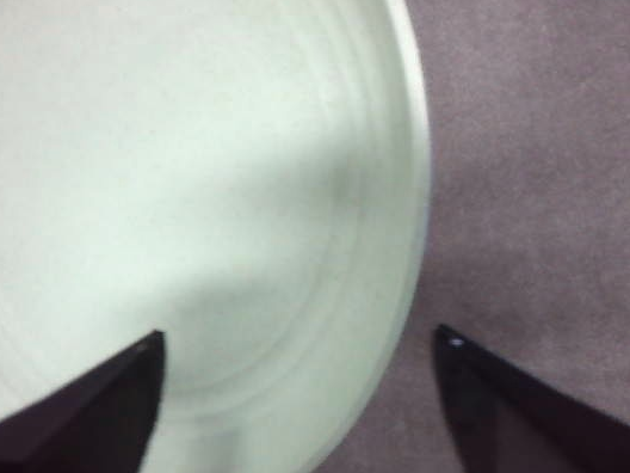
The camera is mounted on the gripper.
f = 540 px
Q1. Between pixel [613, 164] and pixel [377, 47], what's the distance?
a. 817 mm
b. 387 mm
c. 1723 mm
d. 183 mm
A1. d

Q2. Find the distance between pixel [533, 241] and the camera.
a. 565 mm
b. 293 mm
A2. b

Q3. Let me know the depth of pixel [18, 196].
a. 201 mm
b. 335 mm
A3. a

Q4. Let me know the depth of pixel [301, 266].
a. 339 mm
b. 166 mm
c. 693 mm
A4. b

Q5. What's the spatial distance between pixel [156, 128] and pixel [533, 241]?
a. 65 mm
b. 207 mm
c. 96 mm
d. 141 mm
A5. b

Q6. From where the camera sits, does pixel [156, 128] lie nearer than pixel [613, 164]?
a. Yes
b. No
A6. a

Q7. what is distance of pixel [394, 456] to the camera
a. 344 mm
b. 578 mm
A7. a

